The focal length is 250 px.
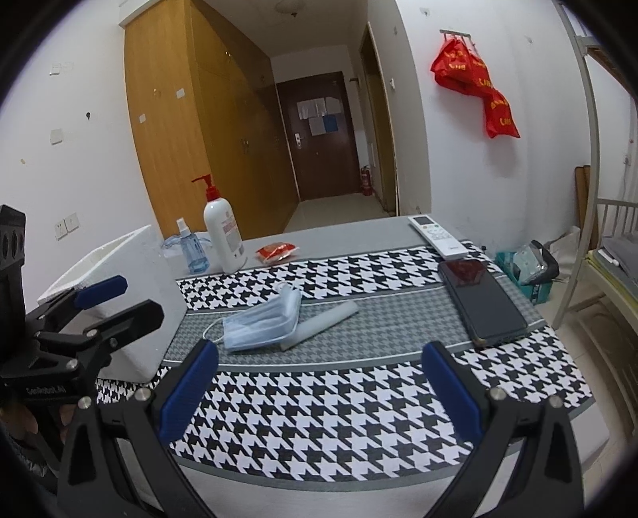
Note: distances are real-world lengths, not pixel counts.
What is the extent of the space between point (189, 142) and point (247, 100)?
1122 mm

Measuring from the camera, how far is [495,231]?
4.112ft

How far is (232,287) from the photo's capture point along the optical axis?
1.381ft

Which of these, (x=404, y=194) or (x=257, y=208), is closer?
(x=404, y=194)

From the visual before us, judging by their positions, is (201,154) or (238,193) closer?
(201,154)

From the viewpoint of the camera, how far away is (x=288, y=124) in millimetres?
3296

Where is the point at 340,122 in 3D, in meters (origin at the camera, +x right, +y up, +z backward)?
(0.321, 2.275, -3.232)

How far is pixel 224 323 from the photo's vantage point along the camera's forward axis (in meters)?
0.284

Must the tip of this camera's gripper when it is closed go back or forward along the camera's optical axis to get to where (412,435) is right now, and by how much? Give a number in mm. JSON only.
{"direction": "forward", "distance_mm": 27}

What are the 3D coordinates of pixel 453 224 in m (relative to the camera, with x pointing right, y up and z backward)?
(0.788, 0.279, -1.273)

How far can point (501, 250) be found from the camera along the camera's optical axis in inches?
51.81

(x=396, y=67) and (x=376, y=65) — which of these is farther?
(x=376, y=65)

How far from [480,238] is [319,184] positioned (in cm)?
293.8

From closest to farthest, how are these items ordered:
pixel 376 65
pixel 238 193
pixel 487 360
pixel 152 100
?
1. pixel 487 360
2. pixel 152 100
3. pixel 238 193
4. pixel 376 65

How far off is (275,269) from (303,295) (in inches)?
4.28

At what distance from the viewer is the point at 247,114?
1.916m

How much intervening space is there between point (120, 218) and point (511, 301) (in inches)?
70.89

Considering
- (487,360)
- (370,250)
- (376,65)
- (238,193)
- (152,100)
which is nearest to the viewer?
(487,360)

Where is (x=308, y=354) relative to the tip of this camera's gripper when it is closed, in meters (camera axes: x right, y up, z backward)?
(-0.013, -0.056, -0.129)

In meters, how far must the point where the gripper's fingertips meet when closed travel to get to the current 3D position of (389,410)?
0.116

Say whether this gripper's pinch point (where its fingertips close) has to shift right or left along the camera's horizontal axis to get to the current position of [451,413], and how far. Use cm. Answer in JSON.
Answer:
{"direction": "right", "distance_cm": 4.9}

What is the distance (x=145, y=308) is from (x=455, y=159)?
4.696 ft

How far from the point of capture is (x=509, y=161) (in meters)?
1.020

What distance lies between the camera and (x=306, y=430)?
18.0 centimetres

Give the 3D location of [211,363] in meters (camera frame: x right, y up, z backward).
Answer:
(-0.050, -0.042, -0.099)

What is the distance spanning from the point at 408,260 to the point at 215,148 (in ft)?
4.982

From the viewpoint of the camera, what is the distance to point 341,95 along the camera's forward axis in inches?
118.09
